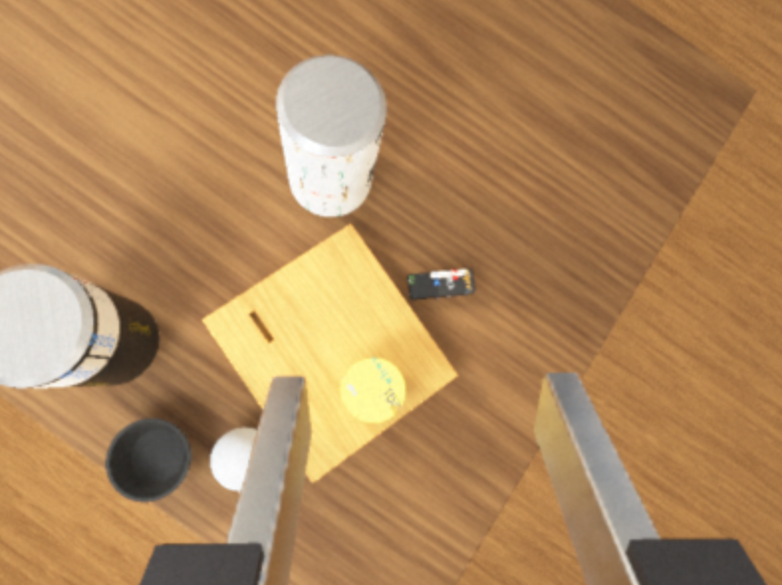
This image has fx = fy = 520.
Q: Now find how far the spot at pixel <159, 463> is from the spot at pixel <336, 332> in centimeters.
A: about 16.0 centimeters
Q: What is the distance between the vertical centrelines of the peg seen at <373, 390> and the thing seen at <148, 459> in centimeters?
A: about 16.1 centimeters
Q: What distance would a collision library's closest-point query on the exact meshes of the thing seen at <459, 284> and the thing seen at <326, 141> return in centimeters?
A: about 6.9 centimeters
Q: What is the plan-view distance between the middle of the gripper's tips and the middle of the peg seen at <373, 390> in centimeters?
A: about 0.5 centimeters
